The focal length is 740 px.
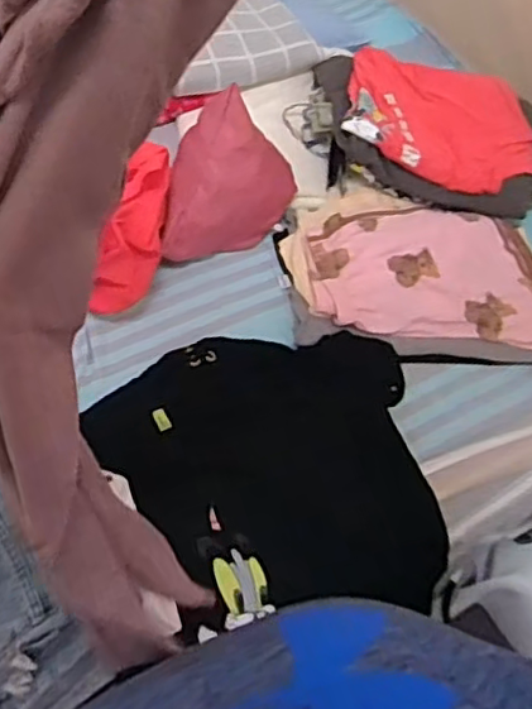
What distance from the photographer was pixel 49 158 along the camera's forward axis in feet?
0.94

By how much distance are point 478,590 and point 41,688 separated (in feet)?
2.19

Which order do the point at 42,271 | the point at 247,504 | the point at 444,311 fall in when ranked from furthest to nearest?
1. the point at 444,311
2. the point at 247,504
3. the point at 42,271

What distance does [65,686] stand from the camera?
77.3 centimetres

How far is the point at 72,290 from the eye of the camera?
343mm

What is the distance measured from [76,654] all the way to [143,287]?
0.45m

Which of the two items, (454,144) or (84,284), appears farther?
(454,144)

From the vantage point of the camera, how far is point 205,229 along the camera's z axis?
3.691 feet

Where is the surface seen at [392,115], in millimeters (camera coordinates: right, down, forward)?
(212, -402, 1217)

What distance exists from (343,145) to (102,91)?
94.7cm

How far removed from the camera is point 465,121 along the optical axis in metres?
1.26

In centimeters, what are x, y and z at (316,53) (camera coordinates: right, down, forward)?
(10.0, -56.1, 131.5)

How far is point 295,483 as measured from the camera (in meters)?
1.06

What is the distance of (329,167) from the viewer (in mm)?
1239

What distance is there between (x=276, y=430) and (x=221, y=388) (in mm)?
90

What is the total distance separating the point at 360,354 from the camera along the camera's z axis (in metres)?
1.12

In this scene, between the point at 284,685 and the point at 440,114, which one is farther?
the point at 440,114

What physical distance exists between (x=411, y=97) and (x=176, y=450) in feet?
2.35

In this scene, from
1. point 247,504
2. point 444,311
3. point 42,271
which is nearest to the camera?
point 42,271

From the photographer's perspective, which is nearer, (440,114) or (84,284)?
(84,284)

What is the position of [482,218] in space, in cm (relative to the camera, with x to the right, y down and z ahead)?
(34.7, -23.5, 125.8)

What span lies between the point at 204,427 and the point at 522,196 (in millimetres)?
646

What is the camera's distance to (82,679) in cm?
77.8
